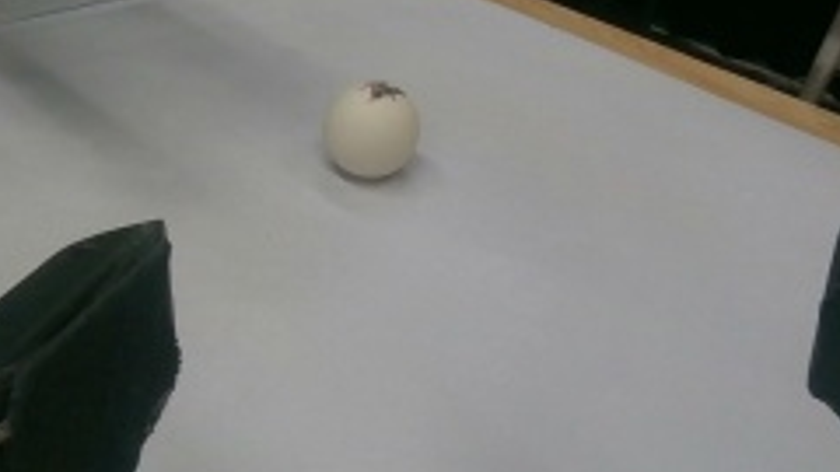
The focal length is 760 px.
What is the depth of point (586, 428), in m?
0.226
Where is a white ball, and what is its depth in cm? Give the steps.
Location: (372, 127)
Endpoints: (372, 82), (372, 176)
Apparent size = 176 − 82 = 94 px
Physical size ≈ 3.7 cm
Depth = focal length × physical size / apparent size = 760 × 3.7 / 94 = 29.9 cm
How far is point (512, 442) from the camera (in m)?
0.219
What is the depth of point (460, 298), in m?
0.266
